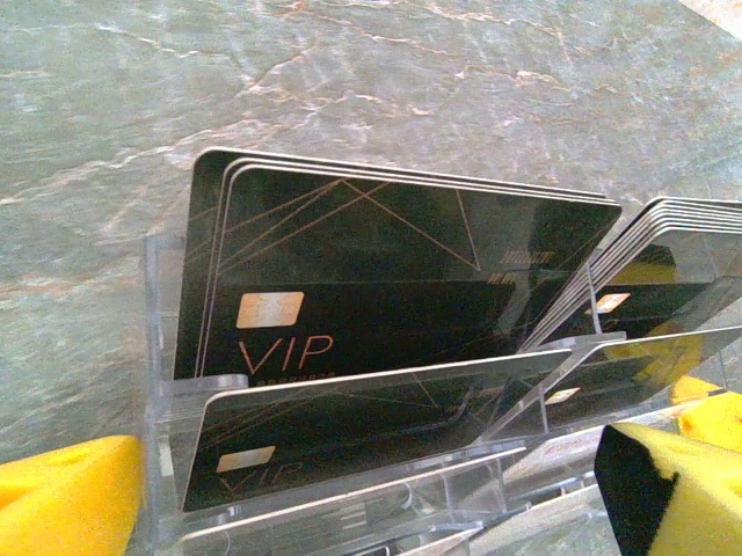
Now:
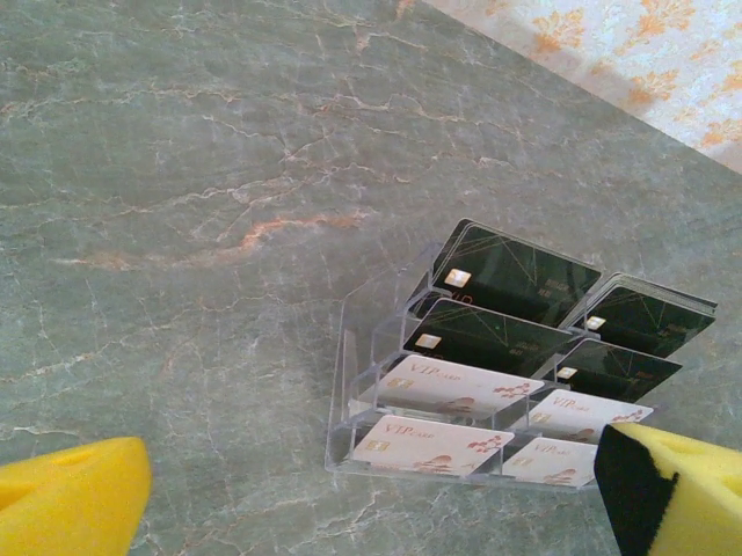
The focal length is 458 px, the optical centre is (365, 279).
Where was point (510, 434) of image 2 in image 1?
hidden
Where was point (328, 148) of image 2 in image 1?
[310, 70]
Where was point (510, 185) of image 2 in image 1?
[558, 108]
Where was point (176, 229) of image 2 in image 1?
[73, 228]
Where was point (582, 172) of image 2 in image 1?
[637, 83]
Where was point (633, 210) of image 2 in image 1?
[695, 129]
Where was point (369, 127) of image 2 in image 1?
[366, 34]
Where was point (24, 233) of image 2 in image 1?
out of view
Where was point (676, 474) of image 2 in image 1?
on the gripper
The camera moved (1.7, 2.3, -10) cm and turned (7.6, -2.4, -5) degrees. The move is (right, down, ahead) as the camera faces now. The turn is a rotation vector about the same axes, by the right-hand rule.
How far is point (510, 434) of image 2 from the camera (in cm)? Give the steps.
Same point in image 1: hidden, so can't triangulate
Depth ≈ 25.4 cm
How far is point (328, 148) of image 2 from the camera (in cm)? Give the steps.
Same point in image 1: (310, 70)
Lens distortion: small
Corrected for the turn = (310, 70) rotated by (-7.6, 2.4, 5) degrees = (346, 137)
Parallax in x = 346 - 328 = 18 px
Pixels from centre = 346 - 365 = -19 px
Depth = (focal length · move right - pixels from centre · move ahead) / parallax = (458 · 1.7 - (-19) · (-10)) / 18 = (778.6 - 190) / 18 = 588.6 / 18 = 32.7 cm
